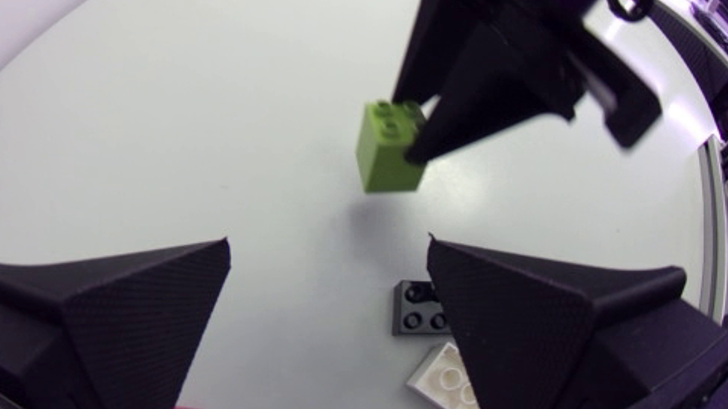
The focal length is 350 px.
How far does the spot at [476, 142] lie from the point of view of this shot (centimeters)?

Somewhere near 15.0cm.

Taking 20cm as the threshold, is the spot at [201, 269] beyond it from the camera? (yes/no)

No.

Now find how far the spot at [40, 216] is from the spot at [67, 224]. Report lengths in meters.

~0.037m

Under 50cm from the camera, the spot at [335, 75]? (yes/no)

Yes.

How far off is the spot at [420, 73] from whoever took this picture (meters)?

Roughly 0.173m from the viewpoint.

